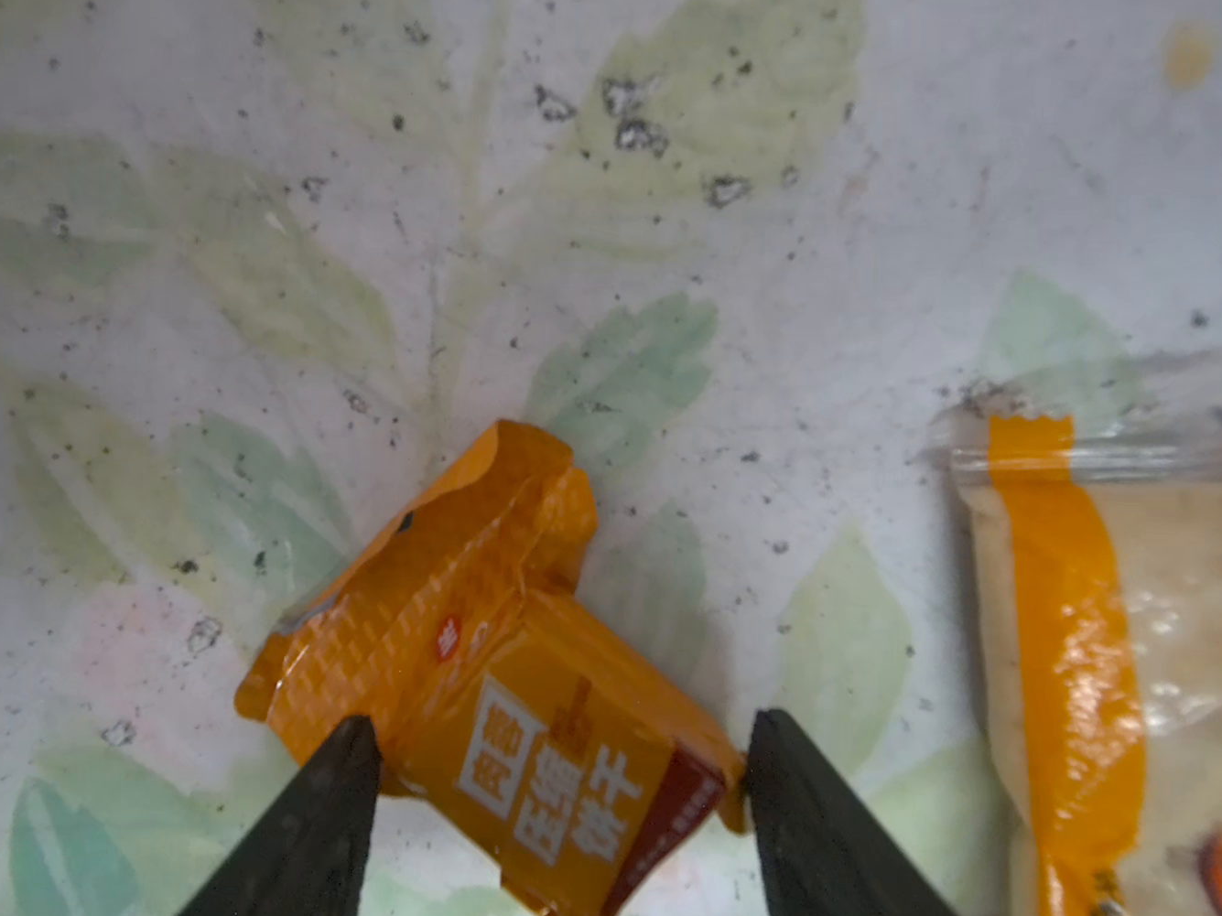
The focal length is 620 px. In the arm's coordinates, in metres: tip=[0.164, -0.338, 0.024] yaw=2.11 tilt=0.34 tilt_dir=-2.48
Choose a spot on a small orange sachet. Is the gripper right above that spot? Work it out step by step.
Small orange sachet: at (544, 736)
Where the gripper would land: (562, 758)
Error right in the picture ≈ -0.003 m
Error up in the picture ≈ 0.007 m
Picture right, in the arm's axes = (cos(yaw), sin(yaw)) = (cos(2.11), sin(2.11)) = (-0.513, 0.858)
Picture up, in the arm's axes = (-sin(yaw), cos(yaw)) = (-0.858, -0.513)
Move = error right · picture right + error up · picture up = -0.003 · (-0.513, 0.858) + 0.007 · (-0.858, -0.513) = (-0.004, -0.006) m
Goal = tip + move = (0.164, -0.338) + (-0.004, -0.006) = (0.160, -0.344) m
Length of the move = √((-0.004)² + (-0.006)²) = 0.007 m
Lined up (within 0.02 m)? 0.007 < 0.02, so yes
